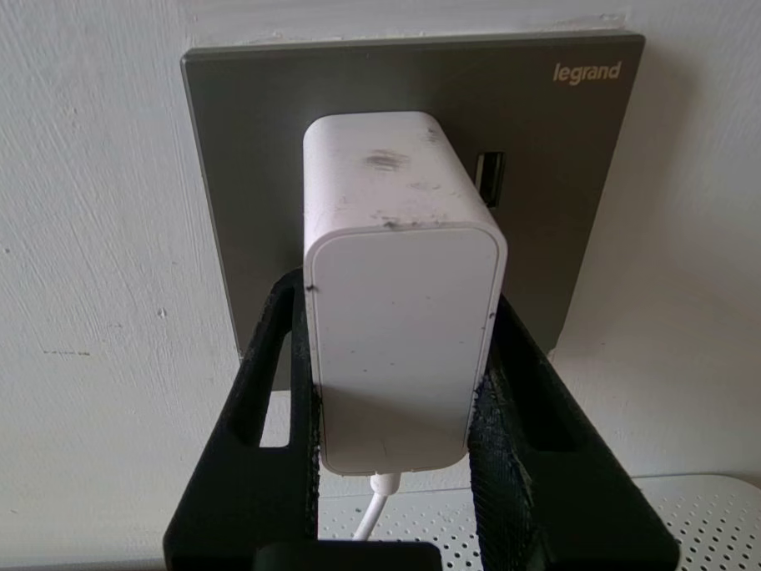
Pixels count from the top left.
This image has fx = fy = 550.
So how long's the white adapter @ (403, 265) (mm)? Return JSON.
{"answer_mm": 73}
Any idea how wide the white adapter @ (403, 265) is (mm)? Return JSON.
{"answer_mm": 30}
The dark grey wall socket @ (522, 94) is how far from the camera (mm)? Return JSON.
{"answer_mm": 110}
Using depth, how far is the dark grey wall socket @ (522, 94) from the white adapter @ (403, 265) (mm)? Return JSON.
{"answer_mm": 54}
